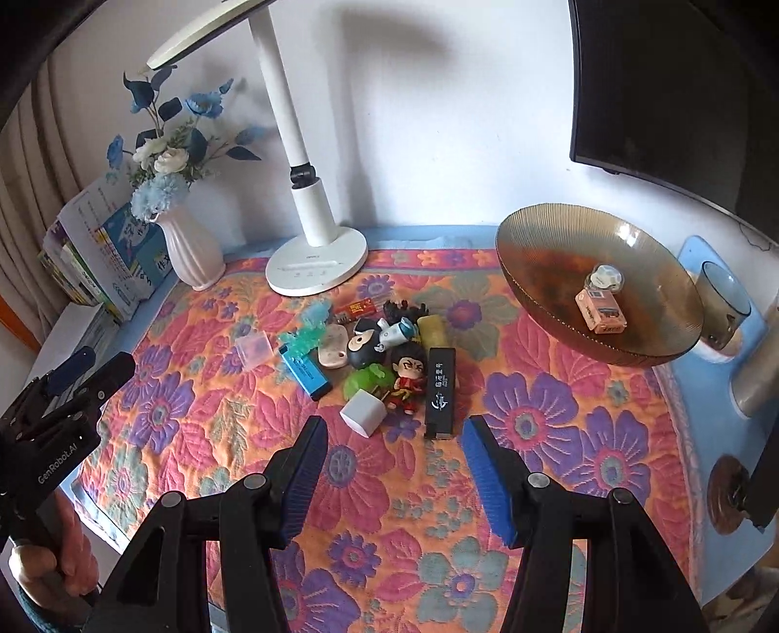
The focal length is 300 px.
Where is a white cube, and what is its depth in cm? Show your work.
Location: (363, 412)
Edge pixels: (352, 428), (376, 396)
Span in pixels = √((376 − 352)² + (428 − 396)²) = 40 px
Real span ≈ 3.3 cm
Depth = focal length × real span ÷ span in pixels = 300 × 3.3 ÷ 40 = 24.8 cm
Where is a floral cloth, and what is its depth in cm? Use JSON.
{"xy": [536, 404], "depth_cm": 24.6}
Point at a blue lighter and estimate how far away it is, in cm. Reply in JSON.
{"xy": [305, 373], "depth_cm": 28.9}
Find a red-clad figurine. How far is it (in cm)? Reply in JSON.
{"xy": [407, 375], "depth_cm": 26.3}
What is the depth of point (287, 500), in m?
0.070
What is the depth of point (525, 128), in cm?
31.9
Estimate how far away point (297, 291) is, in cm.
37.6
